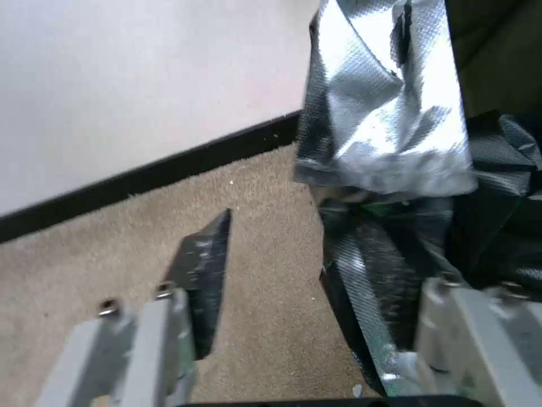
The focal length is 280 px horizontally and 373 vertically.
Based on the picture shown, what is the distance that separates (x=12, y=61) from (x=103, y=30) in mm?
160

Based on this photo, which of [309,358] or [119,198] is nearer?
[309,358]

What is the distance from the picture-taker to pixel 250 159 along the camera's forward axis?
0.607 m

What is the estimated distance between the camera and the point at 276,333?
396mm

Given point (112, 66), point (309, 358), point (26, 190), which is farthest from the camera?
point (26, 190)

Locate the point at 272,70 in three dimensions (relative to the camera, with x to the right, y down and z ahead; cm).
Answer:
(0.4, -19.4, 52.4)

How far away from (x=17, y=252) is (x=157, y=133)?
38.6 centimetres

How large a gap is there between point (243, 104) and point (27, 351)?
503 mm

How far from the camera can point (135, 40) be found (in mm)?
463

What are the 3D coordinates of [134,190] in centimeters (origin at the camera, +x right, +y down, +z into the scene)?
(-30.6, -2.8, 61.5)

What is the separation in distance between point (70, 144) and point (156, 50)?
0.788ft

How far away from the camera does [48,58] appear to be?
0.459 metres

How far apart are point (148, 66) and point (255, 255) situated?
0.315 metres

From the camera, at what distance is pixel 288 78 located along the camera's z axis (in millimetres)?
538

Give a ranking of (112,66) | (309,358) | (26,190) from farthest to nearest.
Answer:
(26,190) > (112,66) > (309,358)

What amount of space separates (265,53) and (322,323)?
0.364 metres

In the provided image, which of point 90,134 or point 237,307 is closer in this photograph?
point 237,307

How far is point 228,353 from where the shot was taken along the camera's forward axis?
39.3 cm

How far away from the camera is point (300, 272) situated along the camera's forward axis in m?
0.439

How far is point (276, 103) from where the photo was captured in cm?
56.2

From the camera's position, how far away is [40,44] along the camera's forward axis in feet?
1.466

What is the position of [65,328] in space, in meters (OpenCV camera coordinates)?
(-0.358, 0.158, 0.475)

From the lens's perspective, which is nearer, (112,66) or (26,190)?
(112,66)
